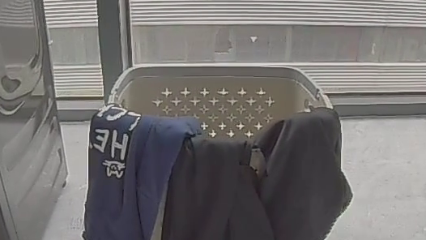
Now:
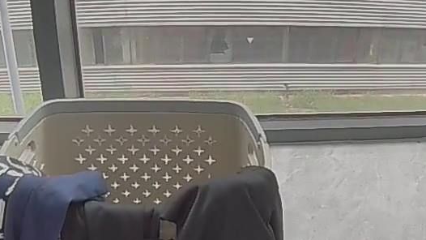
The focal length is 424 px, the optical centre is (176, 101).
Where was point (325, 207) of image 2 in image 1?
[355, 168]
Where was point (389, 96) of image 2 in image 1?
[403, 78]
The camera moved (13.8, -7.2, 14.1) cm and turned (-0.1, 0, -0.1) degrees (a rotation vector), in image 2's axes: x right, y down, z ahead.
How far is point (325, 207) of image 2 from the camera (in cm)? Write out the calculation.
Match in image 1: (355, 168)
Lens distortion: too large to triangulate
Estimated depth ≈ 99.7 cm
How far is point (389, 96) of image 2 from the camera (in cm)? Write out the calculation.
Match in image 1: (403, 78)
Lens distortion: too large to triangulate
Estimated depth ≈ 132.0 cm
